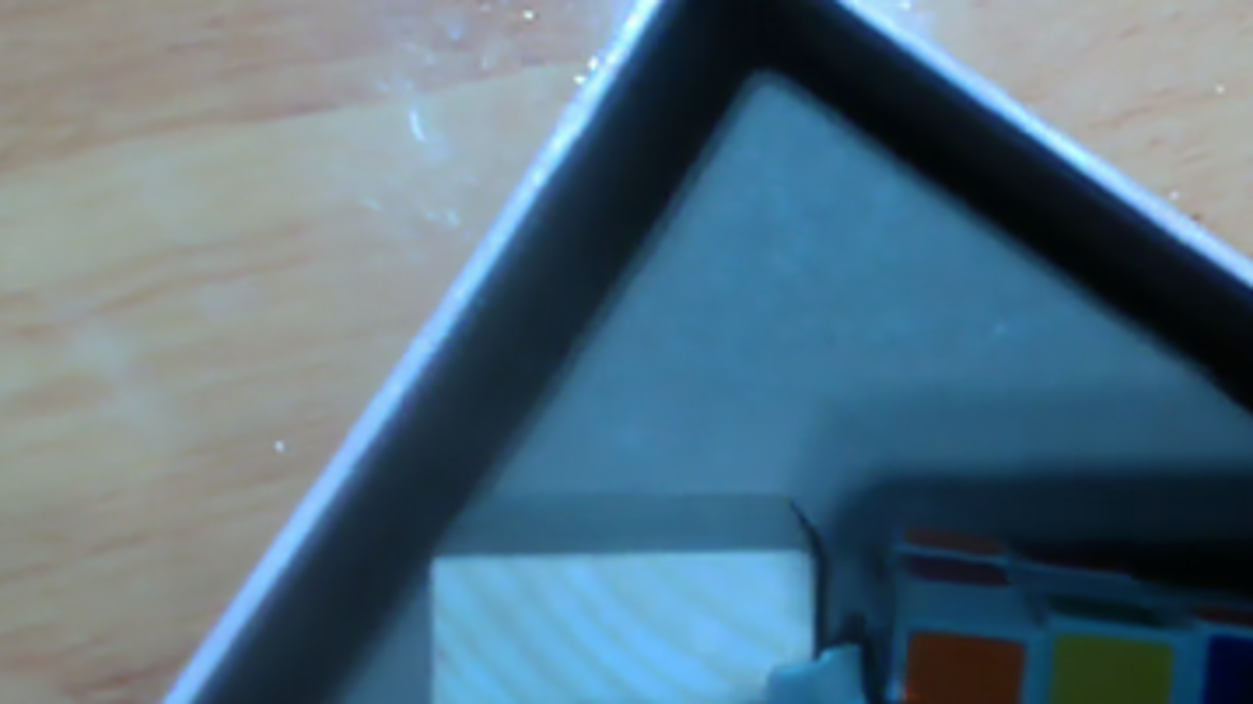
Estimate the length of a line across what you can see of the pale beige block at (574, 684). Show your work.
Real size ≈ 4.3 cm
Edges: (430, 690), (766, 677)
Size in pixels = √((766 − 430)² + (690 − 677)²) = 336 px
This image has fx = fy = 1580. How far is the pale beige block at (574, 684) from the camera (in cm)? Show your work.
Distance from the camera = focal length × real size / size in pixels = 1580 × 4.3 / 336 = 20.2 cm
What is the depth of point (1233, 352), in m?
0.25
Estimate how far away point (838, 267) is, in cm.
25.4
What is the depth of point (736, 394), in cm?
25.5
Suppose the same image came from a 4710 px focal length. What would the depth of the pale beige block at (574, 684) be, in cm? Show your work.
Distance from the camera = focal length × real size / size in pixels = 4710 × 4.3 / 336 = 60.3 cm
